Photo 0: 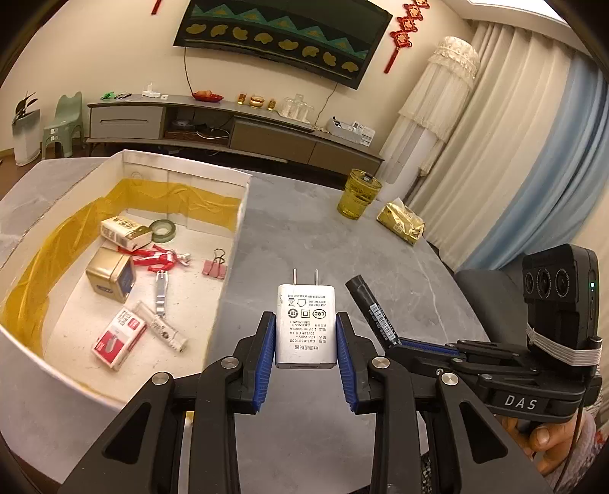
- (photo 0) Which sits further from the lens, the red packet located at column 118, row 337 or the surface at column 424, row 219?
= surface at column 424, row 219
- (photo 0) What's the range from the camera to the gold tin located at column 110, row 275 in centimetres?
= 19.7
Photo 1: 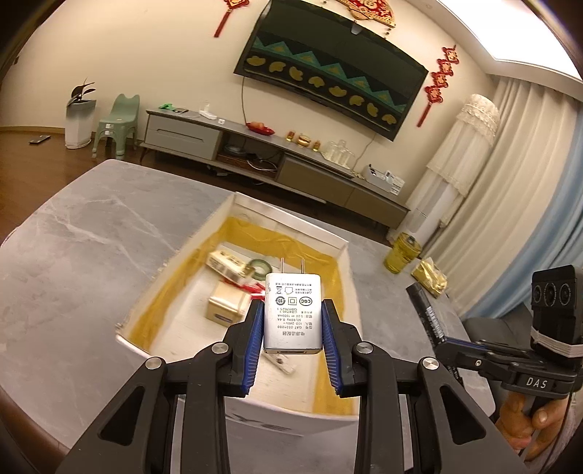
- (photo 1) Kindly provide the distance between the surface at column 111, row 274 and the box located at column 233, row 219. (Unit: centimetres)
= 24.5
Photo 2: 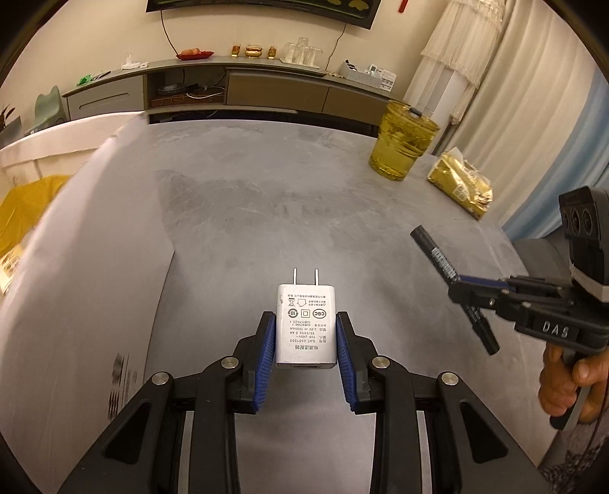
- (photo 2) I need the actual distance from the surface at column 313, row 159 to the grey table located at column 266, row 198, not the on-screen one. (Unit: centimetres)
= 11.7
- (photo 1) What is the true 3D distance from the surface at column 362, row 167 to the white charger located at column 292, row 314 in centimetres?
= 206.4
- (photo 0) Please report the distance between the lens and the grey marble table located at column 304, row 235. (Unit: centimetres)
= 46.5
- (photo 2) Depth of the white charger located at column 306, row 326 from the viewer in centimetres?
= 11.1
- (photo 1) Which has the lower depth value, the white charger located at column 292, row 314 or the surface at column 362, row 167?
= white charger located at column 292, row 314
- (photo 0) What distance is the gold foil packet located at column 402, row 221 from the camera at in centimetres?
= 61.4
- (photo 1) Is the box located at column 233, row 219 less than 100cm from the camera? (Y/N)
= Y
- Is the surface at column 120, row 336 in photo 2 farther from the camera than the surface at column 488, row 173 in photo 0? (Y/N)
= N
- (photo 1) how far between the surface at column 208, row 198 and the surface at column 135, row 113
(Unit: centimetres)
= 166.5
